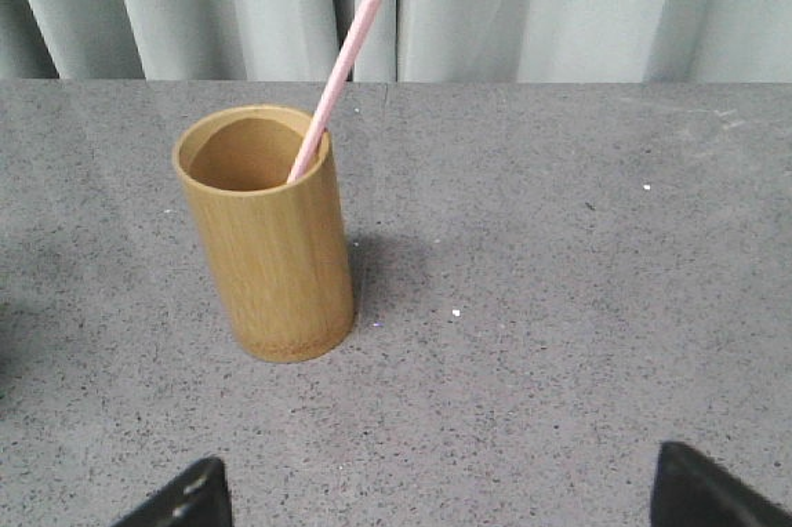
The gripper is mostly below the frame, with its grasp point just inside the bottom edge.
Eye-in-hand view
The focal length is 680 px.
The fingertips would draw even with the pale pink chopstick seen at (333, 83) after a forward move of 10 inches.
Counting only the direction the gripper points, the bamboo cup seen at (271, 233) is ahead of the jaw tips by 9 inches.
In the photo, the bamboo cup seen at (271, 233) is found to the left of the gripper.
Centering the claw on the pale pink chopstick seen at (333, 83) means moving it 2 inches left and 2 inches up.
